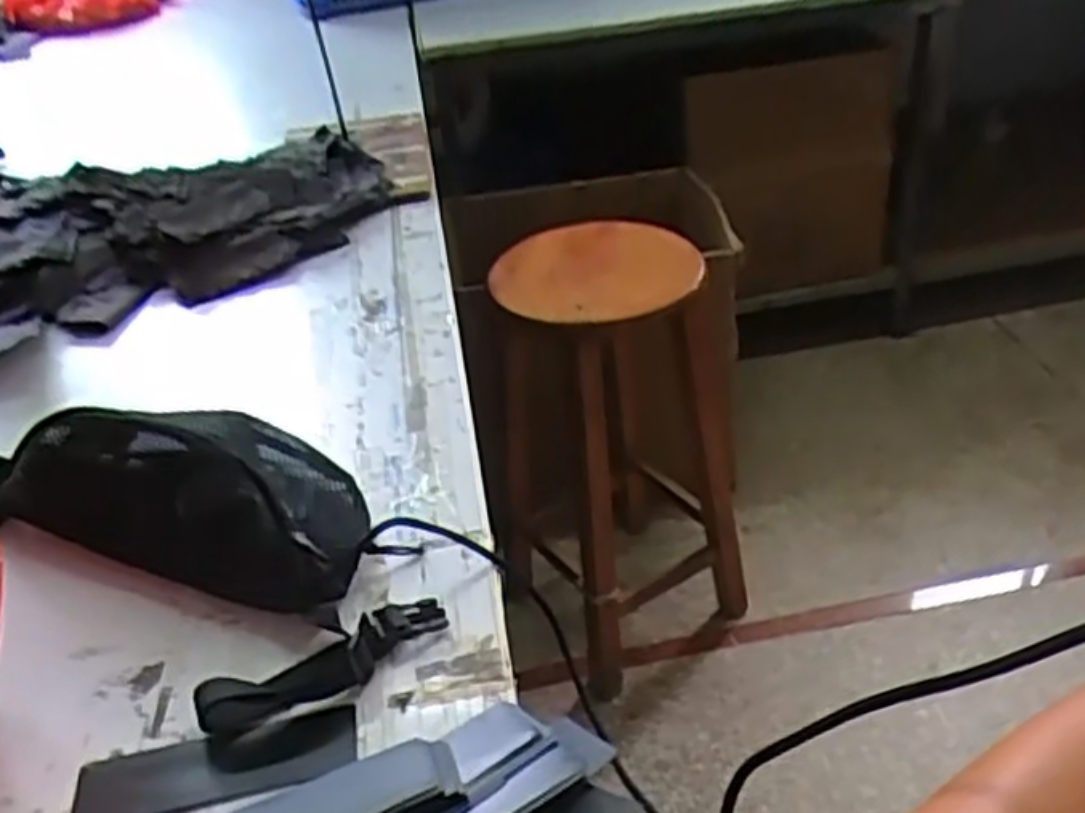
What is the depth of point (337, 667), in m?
0.576
